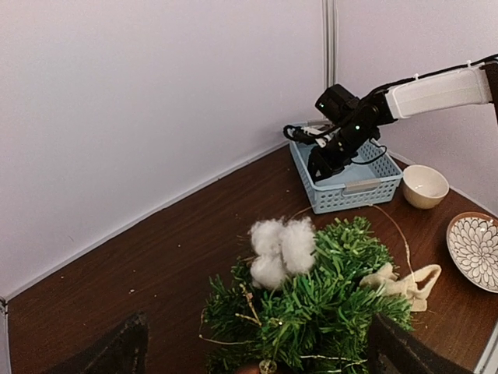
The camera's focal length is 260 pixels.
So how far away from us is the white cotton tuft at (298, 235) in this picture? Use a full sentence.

The z-distance from the camera to the white cotton tuft at (298, 235) is 195 millimeters.

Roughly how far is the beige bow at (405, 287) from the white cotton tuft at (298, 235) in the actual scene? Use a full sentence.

The distance from the beige bow at (405, 287) to the white cotton tuft at (298, 235) is 94 millimeters.

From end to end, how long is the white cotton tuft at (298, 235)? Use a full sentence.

The estimated length of the white cotton tuft at (298, 235) is 40 millimeters.

